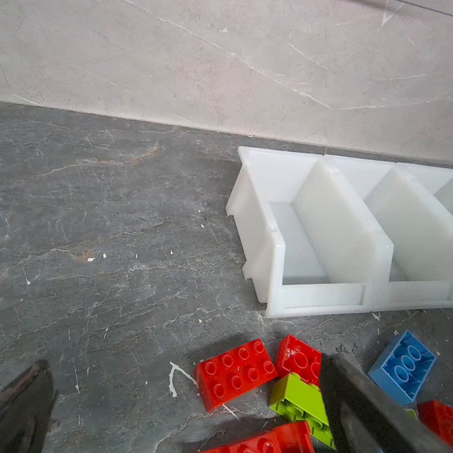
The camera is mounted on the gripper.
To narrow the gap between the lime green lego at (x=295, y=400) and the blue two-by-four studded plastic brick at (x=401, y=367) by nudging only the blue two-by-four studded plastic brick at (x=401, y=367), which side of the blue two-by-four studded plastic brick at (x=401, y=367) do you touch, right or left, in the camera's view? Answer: Right.
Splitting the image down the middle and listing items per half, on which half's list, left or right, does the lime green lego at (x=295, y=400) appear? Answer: Right.
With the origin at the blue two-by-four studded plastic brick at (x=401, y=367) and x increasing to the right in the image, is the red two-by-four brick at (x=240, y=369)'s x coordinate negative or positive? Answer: Negative.
